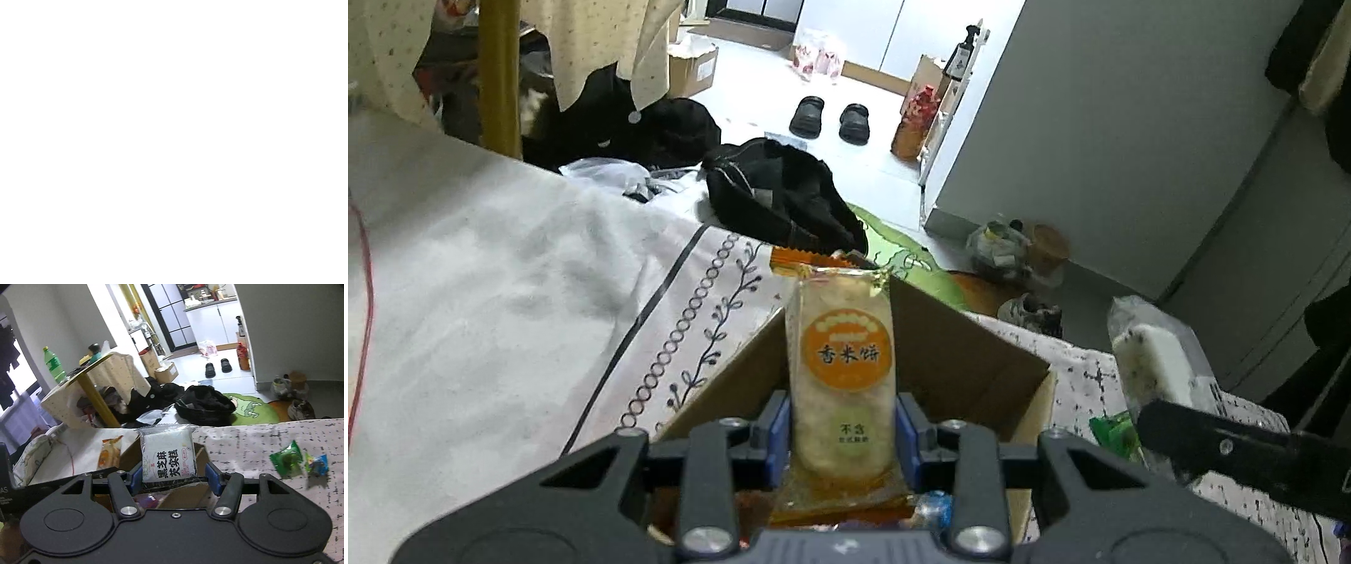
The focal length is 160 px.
Between the sesame cake packet at 167,454 and the spot at pixel 162,369, what's the distance?
A. 6.1 ft B. 4.1 ft
Answer:
A
Please tell me whether the spot at pixel 285,435 or the sesame cake packet at 167,454 is farther from the camera.
A. the spot at pixel 285,435 B. the sesame cake packet at 167,454
Answer:
A
Identify the one closer to the camera: the spot at pixel 95,354 or the spot at pixel 204,313.
A. the spot at pixel 95,354 B. the spot at pixel 204,313
Answer:
A
Report the depth value at the spot at pixel 206,398.
A. 1.2 ft B. 2.0 ft C. 3.5 ft D. 0.7 ft
Answer:
C
